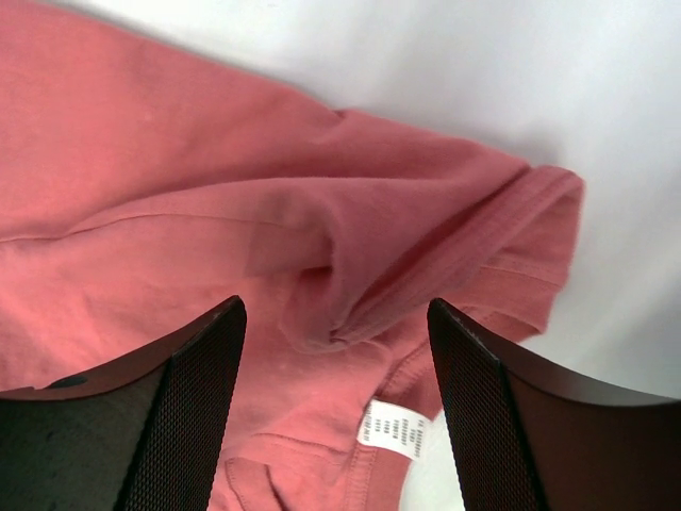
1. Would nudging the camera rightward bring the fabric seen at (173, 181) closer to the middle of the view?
No
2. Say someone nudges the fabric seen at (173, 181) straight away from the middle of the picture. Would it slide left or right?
Left
